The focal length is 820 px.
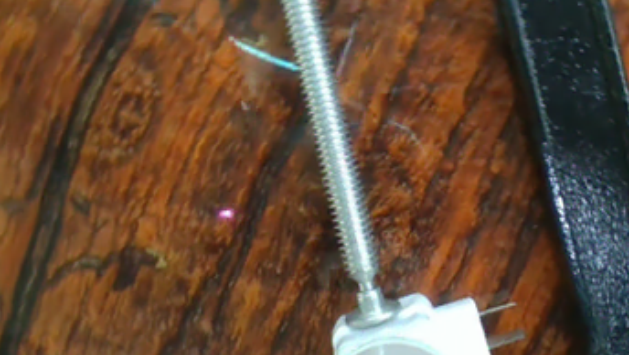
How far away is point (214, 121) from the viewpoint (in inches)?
14.11

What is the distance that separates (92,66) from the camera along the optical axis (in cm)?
36.1

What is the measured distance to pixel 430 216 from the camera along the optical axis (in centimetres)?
35.6

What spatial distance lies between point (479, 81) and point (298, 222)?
0.325 feet

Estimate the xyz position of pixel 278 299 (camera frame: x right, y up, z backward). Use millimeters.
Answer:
(-15, -53, -363)

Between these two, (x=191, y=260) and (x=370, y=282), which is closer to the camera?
(x=370, y=282)

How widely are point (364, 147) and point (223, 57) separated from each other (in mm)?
70

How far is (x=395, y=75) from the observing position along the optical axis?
0.351 m

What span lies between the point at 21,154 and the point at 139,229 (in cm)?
5.8

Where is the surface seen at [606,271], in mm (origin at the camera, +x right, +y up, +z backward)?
(124, -40, -341)

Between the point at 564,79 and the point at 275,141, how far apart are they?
12.5 cm

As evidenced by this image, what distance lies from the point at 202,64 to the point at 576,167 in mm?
164

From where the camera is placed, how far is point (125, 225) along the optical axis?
1.198 ft

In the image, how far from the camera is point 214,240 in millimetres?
363

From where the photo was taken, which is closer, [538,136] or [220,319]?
[538,136]

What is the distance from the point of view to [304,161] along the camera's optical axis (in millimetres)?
357

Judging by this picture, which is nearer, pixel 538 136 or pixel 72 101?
pixel 538 136

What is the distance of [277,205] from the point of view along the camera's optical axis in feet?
1.181

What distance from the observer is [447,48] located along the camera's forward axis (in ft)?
1.143

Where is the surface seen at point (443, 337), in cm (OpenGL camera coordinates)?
(5.3, -6.6, -33.7)

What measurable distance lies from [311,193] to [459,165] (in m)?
0.065
